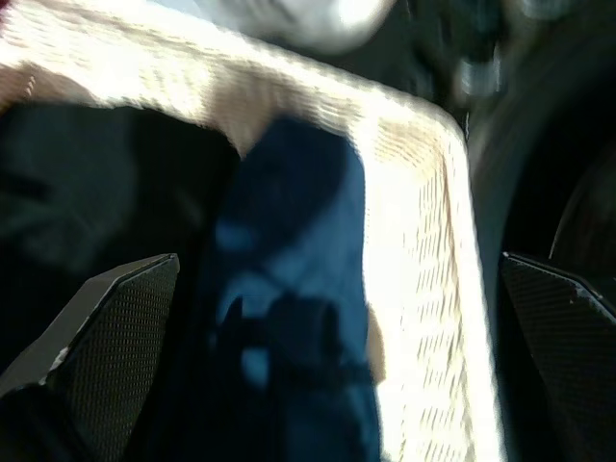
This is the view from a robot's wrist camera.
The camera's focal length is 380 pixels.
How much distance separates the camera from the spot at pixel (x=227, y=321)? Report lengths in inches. 9.5 in
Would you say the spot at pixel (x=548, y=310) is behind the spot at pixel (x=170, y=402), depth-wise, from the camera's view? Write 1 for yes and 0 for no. 0
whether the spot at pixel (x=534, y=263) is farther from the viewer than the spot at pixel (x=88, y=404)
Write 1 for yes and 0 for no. 1
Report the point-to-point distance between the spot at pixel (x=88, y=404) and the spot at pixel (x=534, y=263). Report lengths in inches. 3.9 in
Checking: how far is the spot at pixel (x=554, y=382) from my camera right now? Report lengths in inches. 3.3 in
